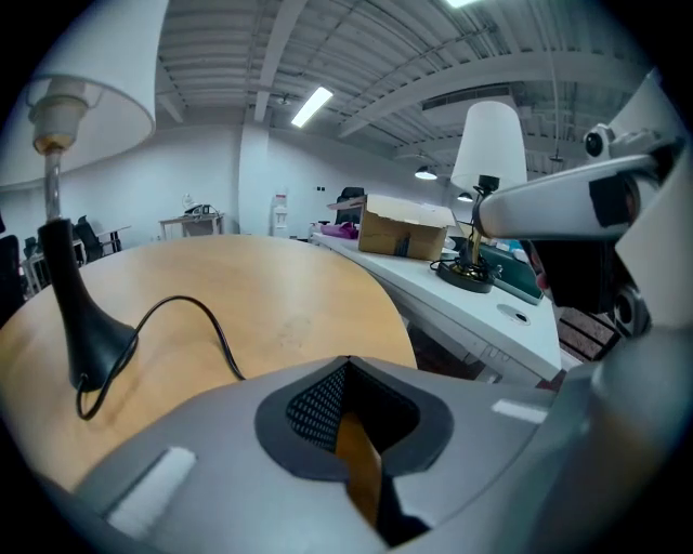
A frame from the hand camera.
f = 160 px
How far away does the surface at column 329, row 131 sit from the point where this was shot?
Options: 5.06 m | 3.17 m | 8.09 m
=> 3.17 m
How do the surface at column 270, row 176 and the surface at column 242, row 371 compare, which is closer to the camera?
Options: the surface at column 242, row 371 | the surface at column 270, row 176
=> the surface at column 242, row 371
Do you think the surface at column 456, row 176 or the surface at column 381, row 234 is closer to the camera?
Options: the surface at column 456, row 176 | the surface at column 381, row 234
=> the surface at column 456, row 176
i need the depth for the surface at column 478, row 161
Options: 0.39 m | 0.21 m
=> 0.21 m
